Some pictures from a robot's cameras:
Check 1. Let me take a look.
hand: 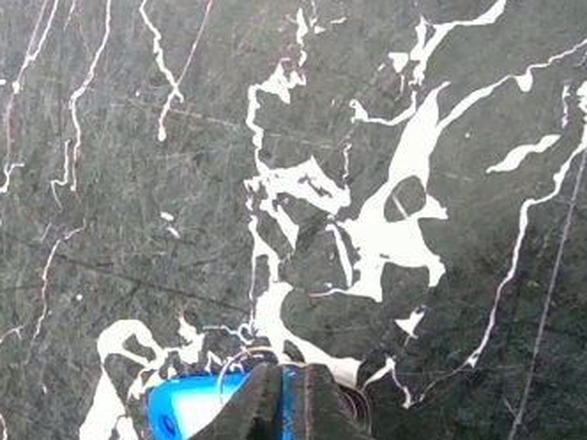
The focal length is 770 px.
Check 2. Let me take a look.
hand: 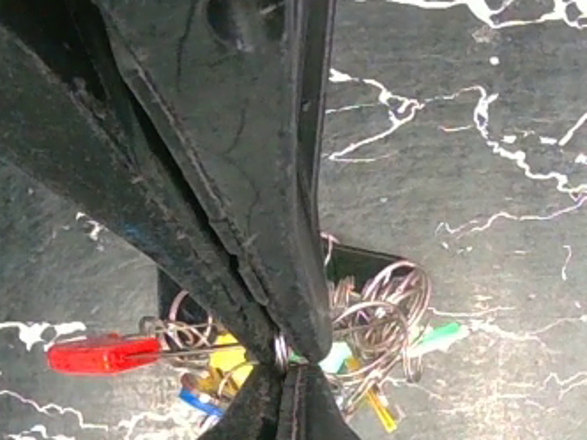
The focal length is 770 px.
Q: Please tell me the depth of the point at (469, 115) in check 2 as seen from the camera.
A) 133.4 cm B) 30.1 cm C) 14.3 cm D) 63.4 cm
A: B)
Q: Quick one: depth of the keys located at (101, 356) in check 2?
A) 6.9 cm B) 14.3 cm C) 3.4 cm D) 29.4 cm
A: D)
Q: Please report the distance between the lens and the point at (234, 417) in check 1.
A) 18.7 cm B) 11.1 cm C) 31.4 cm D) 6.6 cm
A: B)
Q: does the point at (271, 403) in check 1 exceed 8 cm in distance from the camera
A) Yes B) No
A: A)
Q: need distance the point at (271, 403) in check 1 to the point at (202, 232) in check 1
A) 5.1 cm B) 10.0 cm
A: A)
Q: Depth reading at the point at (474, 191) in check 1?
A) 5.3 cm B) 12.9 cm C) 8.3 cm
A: B)
